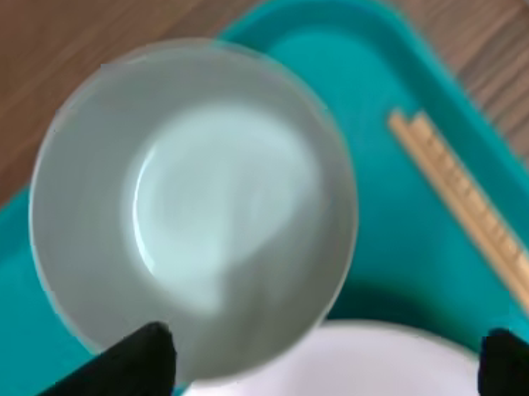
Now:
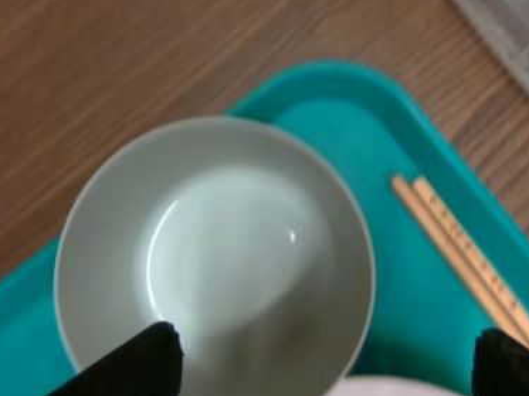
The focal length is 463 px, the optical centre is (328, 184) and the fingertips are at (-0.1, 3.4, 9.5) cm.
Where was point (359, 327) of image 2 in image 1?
[340, 270]
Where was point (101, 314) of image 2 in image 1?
[87, 259]
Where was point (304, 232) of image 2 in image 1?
[293, 175]
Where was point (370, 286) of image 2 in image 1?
[353, 231]
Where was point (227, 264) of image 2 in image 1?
[216, 208]
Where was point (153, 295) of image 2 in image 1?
[141, 238]
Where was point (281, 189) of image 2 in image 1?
[270, 131]
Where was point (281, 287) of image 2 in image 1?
[270, 231]
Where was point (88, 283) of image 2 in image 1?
[68, 222]
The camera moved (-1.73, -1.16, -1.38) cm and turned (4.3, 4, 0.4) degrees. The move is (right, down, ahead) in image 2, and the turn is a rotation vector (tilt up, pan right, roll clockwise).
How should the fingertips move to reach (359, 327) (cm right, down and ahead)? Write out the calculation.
Same point in image 1: (340, 270)
Lens distortion: small
Without the rotation = (340, 270) rotated by (-4.3, -4, -0.4) degrees = (308, 307)
Disparity in x = 308 - 359 = -51 px
Pixels from centre = 308 - 328 = -20 px
Depth = (focal length × move right - pixels from centre × move ahead) / disparity = (463 × (-1.73) - (-20) × (-1.38)) / (-51) = (-800.99 - 27.6) / (-51) = -828.59 / (-51) = 16.2 cm
Right of the camera = (x - centre x) × depth / focal length = (359 - 328) × 16.2 / 463 = 1.1 cm
Down from the camera = (y - centre y) × depth / focal length = (327 - 184) × 16.2 / 463 = 5.0 cm
Offset = (right, down, depth) - fingertips = (1.1, 5.0, 16.2) - (-0.1, 3.4, 9.5) = (1.2, 1.6, 6.7) cm
Between the fingers? no
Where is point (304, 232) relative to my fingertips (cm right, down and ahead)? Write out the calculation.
Same point in image 1: (293, 175)
Lens distortion: small
Without the rotation = (293, 175) rotated by (-4.3, -4, -0.4) degrees = (260, 210)
Disparity in x = 260 - 304 = -44 px
Pixels from centre = 260 - 328 = -68 px
Depth = (focal length × move right - pixels from centre × move ahead) / disparity = (463 × (-1.73) - (-68) × (-1.38)) / (-44) = (-800.99 - 93.84) / (-44) = -894.83 / (-44) = 20.3 cm
Right of the camera = (x - centre x) × depth / focal length = (304 - 328) × 20.3 / 463 = -1.1 cm
Down from the camera = (y - centre y) × depth / focal length = (232 - 184) × 20.3 / 463 = 2.1 cm
Offset = (right, down, depth) - fingertips = (-1.1, 2.1, 20.3) - (-0.1, 3.4, 9.5) = (-1.0, -1.3, 10.8) cm
Between the fingers? no
